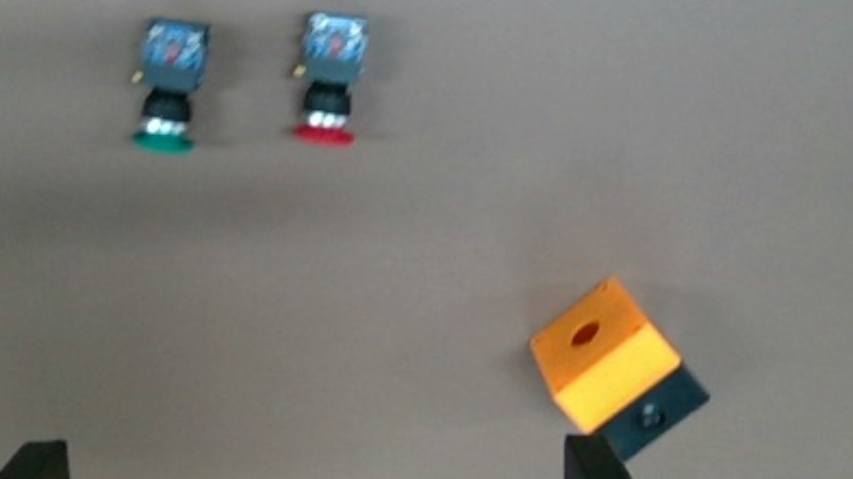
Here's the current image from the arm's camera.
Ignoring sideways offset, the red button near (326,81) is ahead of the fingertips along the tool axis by 35.3 cm.
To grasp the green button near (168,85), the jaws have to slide left.
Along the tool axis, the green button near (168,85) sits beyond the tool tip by 34.4 cm.
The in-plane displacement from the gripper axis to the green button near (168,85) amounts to 10.8 cm to the left and 5.7 cm up.
